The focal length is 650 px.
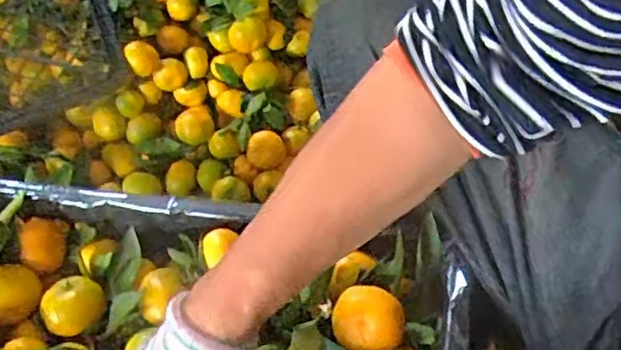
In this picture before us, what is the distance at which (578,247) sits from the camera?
17.27 inches

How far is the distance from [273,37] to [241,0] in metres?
0.073

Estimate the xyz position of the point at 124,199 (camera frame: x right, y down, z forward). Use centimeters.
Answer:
(-16.5, 2.1, 56.6)

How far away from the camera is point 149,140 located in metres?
0.935

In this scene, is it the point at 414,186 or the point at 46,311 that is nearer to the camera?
the point at 414,186

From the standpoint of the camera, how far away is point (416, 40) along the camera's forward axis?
342 millimetres

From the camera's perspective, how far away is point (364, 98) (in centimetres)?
35.1

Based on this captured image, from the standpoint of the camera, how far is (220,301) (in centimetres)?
35.1

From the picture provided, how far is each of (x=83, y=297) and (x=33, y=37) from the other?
0.543 meters

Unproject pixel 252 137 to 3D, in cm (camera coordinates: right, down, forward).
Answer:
(-8.0, -5.1, 88.9)

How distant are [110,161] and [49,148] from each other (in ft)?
0.287

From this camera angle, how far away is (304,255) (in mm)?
353

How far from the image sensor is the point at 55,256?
0.575 meters

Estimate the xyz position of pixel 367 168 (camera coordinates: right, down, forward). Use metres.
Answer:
(0.031, -0.003, 0.349)

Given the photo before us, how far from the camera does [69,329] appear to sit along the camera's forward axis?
0.519 meters

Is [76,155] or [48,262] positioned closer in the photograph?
[48,262]

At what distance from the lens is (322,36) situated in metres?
0.545

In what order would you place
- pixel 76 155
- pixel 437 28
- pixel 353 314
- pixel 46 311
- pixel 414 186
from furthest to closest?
pixel 76 155, pixel 46 311, pixel 353 314, pixel 414 186, pixel 437 28

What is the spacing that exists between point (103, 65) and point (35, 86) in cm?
10.3

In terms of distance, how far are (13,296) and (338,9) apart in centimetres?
36.8

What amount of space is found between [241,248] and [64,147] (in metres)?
0.645

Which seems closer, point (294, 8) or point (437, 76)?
point (437, 76)

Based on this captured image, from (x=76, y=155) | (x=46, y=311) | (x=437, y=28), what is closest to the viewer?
(x=437, y=28)
